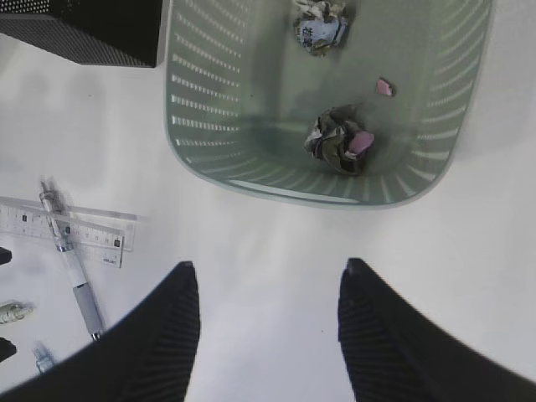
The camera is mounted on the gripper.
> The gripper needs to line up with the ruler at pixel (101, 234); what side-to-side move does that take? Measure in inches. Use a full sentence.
With respect to the gripper tips, the lateral displacement of the ruler at pixel (101, 234) is 5.2in to the left.
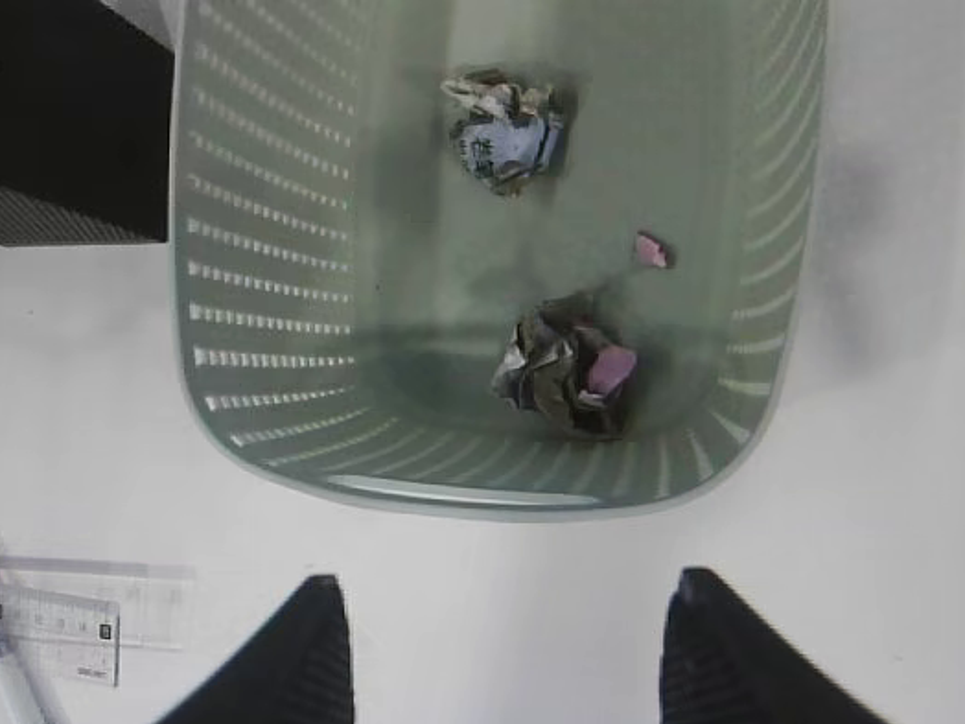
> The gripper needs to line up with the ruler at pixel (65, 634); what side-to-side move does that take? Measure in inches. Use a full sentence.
With respect to the gripper tips, the lateral displacement of the ruler at pixel (65, 634) is 6.2in to the left.
